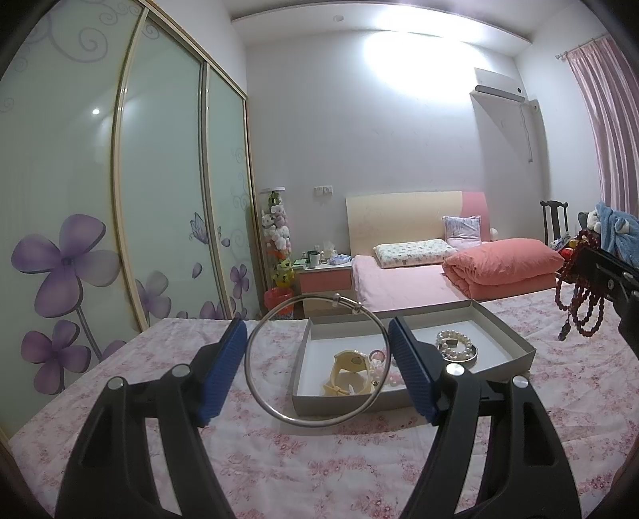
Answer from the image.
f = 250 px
the sliding wardrobe @ (120, 200) or the nightstand @ (324, 280) farther away: the nightstand
camera range to the pink floral cloth @ (280, 459): 183 millimeters
camera proximity the shallow grey box @ (499, 331) vs the spot at (359, 322): the shallow grey box @ (499, 331)
depth offset the pink bed @ (419, 276) relative to the spot at (492, 351): 1306 millimeters
depth reading for the spot at (316, 224): 2331 millimeters
estimated depth of the spot at (185, 299): 1196 millimeters
front-most of the spot at (485, 384), the spot at (280, 339): the spot at (485, 384)
